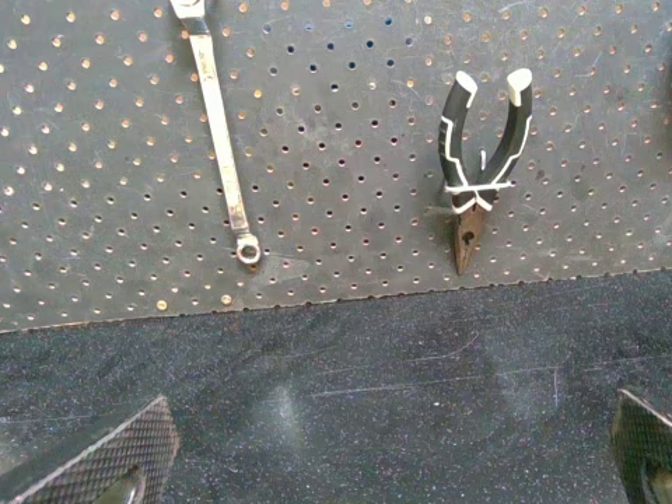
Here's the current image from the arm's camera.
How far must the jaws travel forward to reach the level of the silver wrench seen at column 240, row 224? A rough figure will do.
About 24 cm.
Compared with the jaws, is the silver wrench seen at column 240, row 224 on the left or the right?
Left.
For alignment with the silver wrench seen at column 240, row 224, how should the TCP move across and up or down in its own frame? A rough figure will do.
12 cm left; 6 cm down.
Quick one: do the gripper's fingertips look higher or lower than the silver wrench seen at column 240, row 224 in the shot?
Lower.
